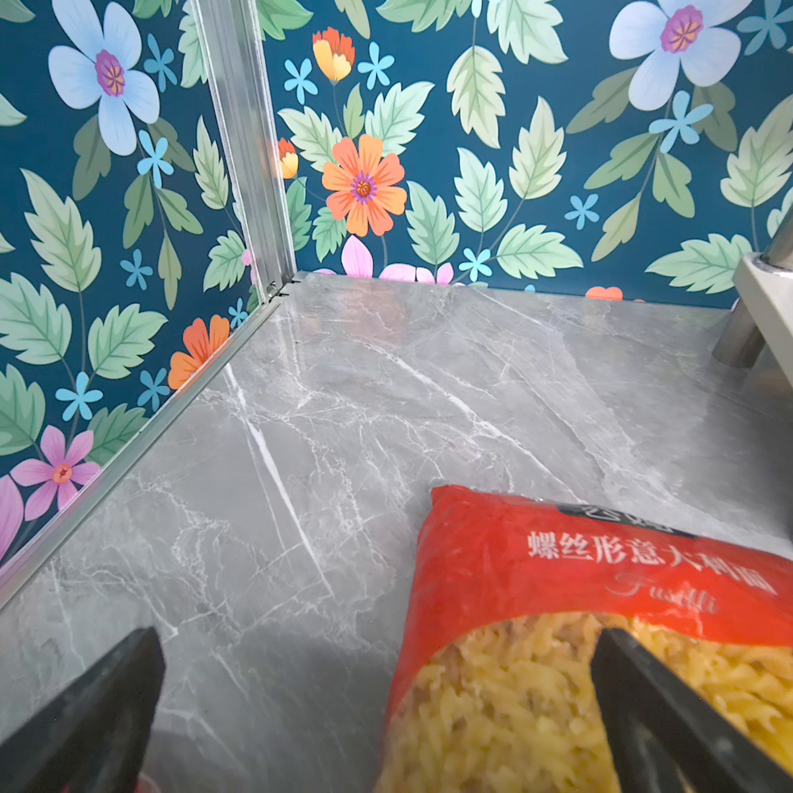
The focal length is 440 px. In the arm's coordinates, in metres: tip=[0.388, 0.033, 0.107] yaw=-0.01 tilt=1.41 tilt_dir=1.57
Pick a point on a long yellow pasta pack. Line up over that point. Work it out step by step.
Long yellow pasta pack: at (532, 573)
Going straight down, the gripper lands at: (383, 745)
Gap right in the picture: about 0.051 m
Gap up in the picture: about 0.042 m
Picture right, in the arm's axes = (cos(yaw), sin(yaw)) = (cos(-0.01), sin(-0.01)) = (1.000, -0.010)
Picture up, in the arm's axes = (-sin(yaw), cos(yaw)) = (0.010, 1.000)
Move = gap right * picture right + gap up * picture up = 0.051 * (1.000, -0.010) + 0.042 * (0.010, 1.000) = (0.051, 0.041) m
New position = tip + move = (0.388, 0.033) + (0.051, 0.041) = (0.439, 0.074) m
Distance to move = sqrt(0.051^2 + 0.041^2) = 0.065 m
Lined up already (within 0.02 m)? 0.065 >= 0.02, so no
